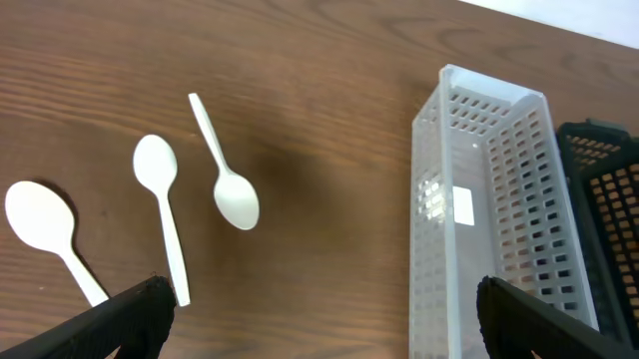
### What depth would a depth sensor at the camera report for the white container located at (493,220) (inches)? Roughly is fine.
15 inches

### How far does the arm still need to advance before the fingertips are even with the basket located at (600,150) (inches)? Roughly is fine.
11 inches

### How far laterally do the gripper fingers have to travel to be aligned with the white container (inches)? Roughly is fine.
8 inches right

### how far do I still have to push forward to be even with the white spoon located at (154,156)
(in inches) Roughly is fine.
9 inches

### Where's the basket located at (600,150) relative to the claw, left or right?
right

### State whether the white spoon located at (154,156) appears left or right of the gripper.
left

